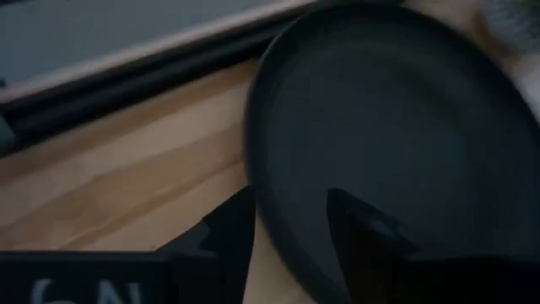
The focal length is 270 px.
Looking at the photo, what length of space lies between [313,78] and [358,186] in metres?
0.08

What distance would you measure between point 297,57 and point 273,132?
60mm

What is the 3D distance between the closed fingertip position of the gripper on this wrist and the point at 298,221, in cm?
6.0

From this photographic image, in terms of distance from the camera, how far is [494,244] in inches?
7.98

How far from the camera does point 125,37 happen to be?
0.17 meters

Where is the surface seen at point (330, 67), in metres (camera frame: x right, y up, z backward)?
(0.044, 0.065, -0.205)

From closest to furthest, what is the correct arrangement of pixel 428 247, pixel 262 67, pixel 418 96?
pixel 428 247 < pixel 262 67 < pixel 418 96

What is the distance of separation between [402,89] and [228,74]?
142mm

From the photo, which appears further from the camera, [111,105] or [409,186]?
[409,186]

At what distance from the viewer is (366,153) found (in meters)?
0.20

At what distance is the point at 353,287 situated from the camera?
0.276 feet

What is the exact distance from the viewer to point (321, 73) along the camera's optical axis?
20.1 centimetres

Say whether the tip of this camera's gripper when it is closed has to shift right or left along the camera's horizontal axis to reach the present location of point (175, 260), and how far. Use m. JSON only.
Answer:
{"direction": "left", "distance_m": 0.023}

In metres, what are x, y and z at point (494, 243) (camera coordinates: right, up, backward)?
(0.167, -0.067, -0.203)

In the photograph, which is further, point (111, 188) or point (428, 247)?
point (111, 188)

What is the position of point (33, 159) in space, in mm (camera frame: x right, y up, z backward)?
(-129, -2, -146)

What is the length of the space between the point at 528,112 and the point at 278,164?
0.711ft

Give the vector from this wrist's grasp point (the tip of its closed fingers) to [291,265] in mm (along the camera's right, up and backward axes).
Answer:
(1, -41, -38)

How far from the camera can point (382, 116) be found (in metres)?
0.21

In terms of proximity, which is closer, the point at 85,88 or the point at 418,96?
the point at 85,88

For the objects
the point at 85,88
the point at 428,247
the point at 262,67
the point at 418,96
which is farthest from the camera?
the point at 418,96

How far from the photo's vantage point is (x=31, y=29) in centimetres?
15.9

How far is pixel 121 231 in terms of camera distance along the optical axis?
14.8 cm

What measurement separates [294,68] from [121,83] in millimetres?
110

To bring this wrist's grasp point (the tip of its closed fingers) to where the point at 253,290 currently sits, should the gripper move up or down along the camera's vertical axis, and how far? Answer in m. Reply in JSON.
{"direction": "down", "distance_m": 0.059}

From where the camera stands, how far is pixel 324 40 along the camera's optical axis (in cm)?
20.3
